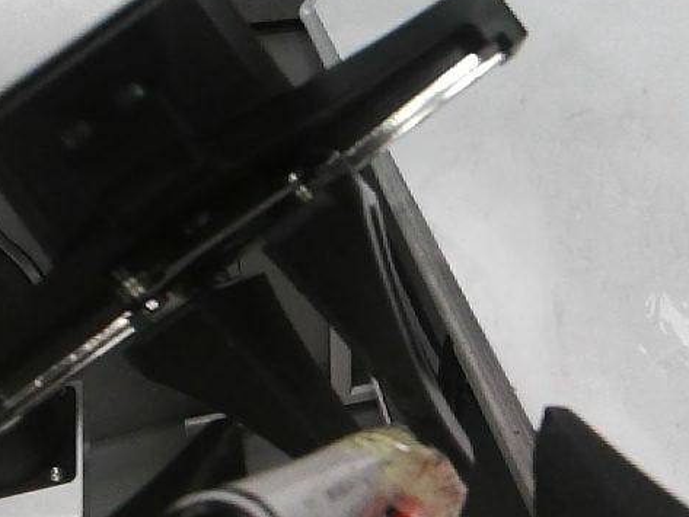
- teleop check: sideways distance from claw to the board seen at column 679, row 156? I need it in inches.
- 6.0 inches right
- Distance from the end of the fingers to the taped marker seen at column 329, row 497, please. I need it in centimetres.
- 3.2 centimetres
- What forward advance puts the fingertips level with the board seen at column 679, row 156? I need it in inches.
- 10.7 inches
